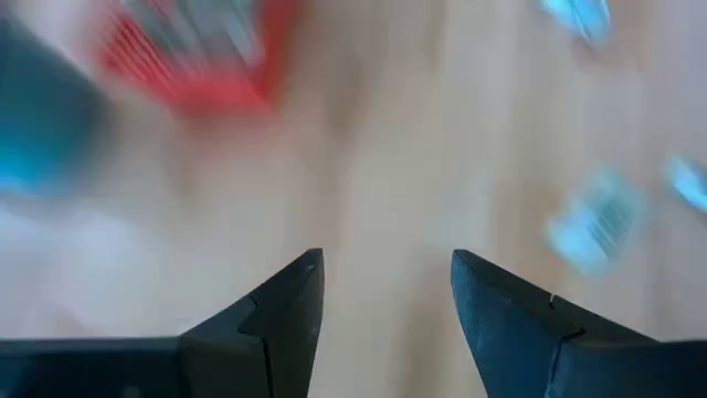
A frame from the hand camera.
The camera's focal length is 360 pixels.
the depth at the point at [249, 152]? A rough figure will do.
I'd say 26 centimeters.
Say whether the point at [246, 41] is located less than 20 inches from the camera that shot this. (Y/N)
Y
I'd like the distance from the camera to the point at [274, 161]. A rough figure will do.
The point at [274, 161] sits about 25 centimeters away.
